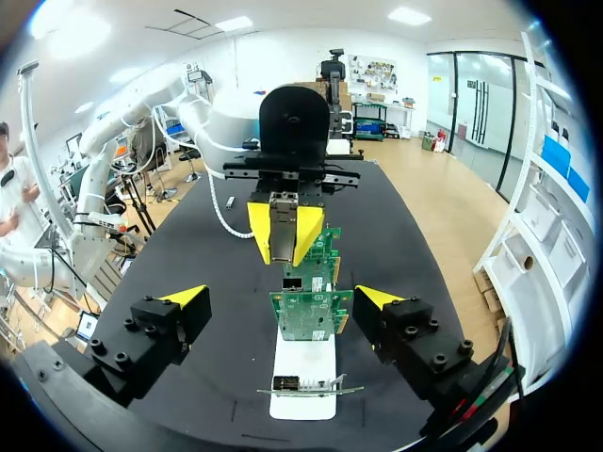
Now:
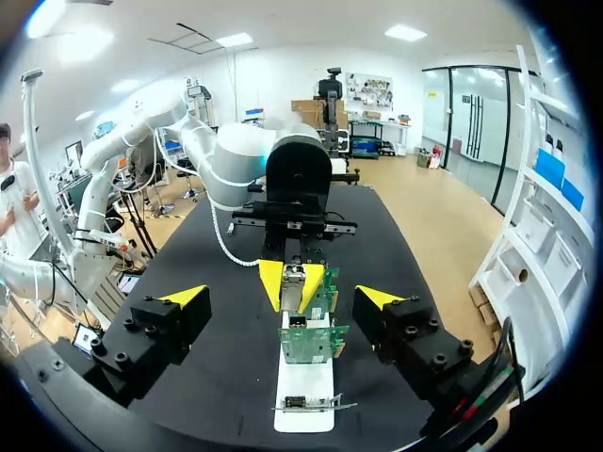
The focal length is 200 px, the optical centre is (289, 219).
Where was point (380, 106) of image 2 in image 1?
[384, 89]
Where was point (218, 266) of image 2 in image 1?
[216, 241]
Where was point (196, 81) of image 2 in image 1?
[196, 66]
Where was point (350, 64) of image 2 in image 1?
[352, 46]
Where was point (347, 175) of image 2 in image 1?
[351, 156]
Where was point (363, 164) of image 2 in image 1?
[367, 145]
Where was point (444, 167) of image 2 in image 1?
[449, 151]
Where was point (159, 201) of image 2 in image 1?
[162, 185]
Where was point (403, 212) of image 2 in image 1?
[408, 194]
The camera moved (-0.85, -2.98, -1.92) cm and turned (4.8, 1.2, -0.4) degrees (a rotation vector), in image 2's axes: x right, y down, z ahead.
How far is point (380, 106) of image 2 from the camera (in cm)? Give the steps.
Match in image 1: (384, 89)
Lens distortion: too large to triangulate
Depth ≈ 339.3 cm
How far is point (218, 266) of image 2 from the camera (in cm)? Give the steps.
Match in image 1: (216, 241)
Lens distortion: small
Without the rotation = (216, 241) rotated by (-4.8, -1.2, 0.4) degrees = (210, 258)
Parallax in x = 210 - 218 = -8 px, too small to triangulate
Depth ≈ 43.4 cm
